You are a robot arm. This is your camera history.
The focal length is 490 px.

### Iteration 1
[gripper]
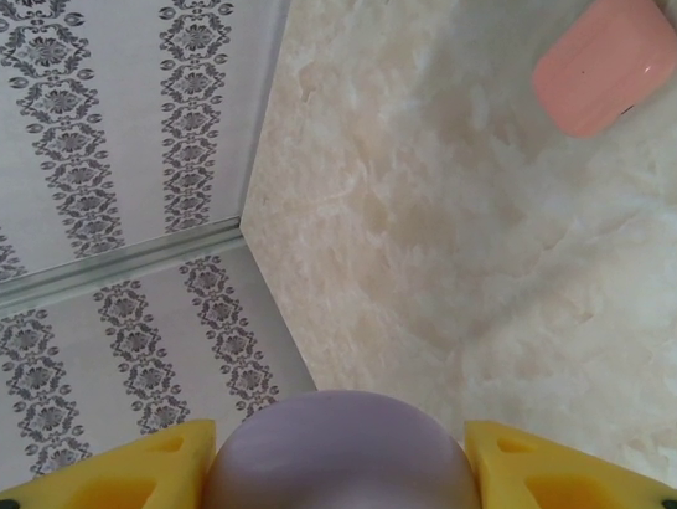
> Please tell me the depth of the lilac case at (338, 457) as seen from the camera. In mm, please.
About 77 mm from the camera.
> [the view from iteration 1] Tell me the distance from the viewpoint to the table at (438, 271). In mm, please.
375 mm, roughly.

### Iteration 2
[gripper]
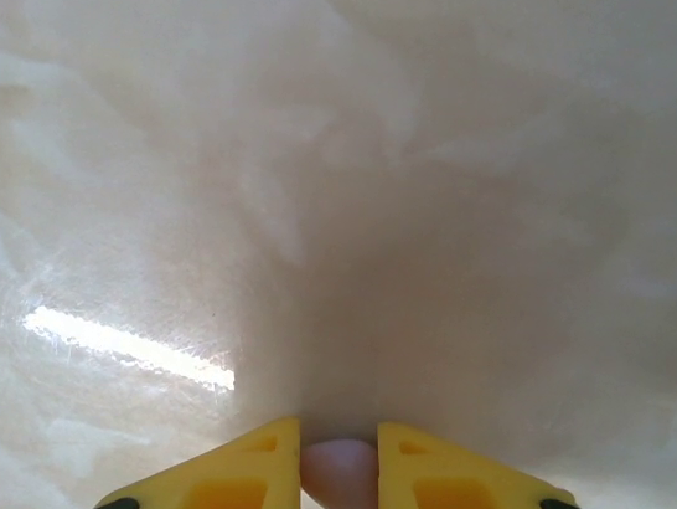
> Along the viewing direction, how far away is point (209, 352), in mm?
Roughly 90 mm from the viewpoint.

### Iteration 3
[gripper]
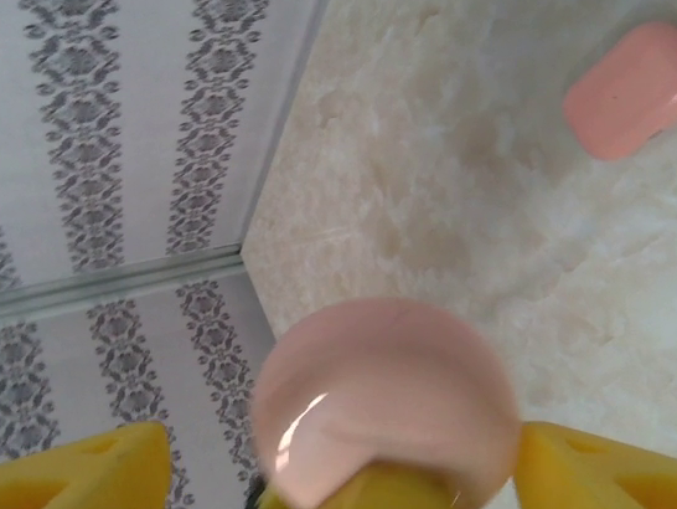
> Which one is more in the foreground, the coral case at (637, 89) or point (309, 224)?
The coral case at (637, 89) is the nearer one.
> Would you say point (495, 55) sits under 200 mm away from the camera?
Nope
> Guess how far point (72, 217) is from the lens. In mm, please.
Roughly 604 mm.
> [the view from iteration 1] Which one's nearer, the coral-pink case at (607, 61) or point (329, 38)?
The coral-pink case at (607, 61).
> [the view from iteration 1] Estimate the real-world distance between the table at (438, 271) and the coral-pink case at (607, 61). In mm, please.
Roughly 200 mm.
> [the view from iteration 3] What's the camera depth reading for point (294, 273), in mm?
The depth is 620 mm.
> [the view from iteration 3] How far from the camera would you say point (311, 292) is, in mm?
It's roughly 588 mm from the lens.
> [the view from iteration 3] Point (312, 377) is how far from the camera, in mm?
About 85 mm.
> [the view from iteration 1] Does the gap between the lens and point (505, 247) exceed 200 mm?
Yep
